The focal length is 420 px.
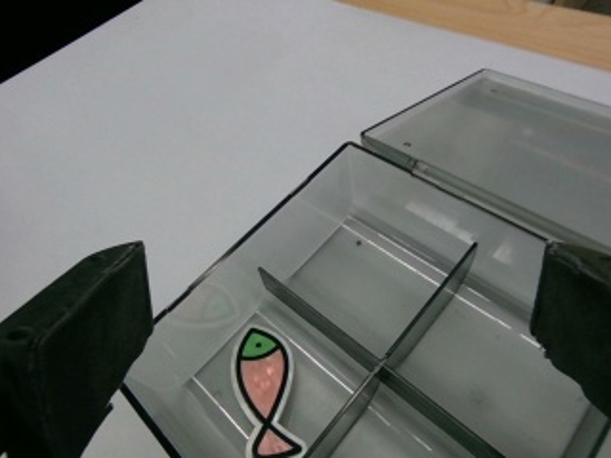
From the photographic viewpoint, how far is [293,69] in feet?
0.94

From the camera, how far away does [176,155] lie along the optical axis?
25.5 cm

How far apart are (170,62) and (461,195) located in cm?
26.6

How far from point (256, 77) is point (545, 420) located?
10.07 inches

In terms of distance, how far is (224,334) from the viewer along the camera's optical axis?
0.565ft

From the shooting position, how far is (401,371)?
0.16 meters

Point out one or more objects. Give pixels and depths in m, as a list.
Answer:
- fish sticker (266, 390): 0.156 m
- lid (558, 163): 0.203 m

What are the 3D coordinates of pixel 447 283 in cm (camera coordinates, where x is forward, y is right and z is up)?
(14.9, 5.1, -2.0)

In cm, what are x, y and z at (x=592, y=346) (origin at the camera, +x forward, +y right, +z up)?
(7.5, 5.2, -2.1)

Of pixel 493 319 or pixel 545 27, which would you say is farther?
pixel 545 27

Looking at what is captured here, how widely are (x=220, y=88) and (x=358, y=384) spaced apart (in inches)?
8.69

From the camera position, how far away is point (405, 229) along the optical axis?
0.614ft

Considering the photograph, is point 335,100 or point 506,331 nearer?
point 506,331

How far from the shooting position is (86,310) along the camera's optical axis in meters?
0.07

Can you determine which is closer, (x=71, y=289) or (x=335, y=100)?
(x=71, y=289)

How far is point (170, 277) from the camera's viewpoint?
0.20m

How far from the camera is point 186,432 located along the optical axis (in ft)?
0.51

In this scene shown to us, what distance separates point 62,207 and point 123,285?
0.20 metres
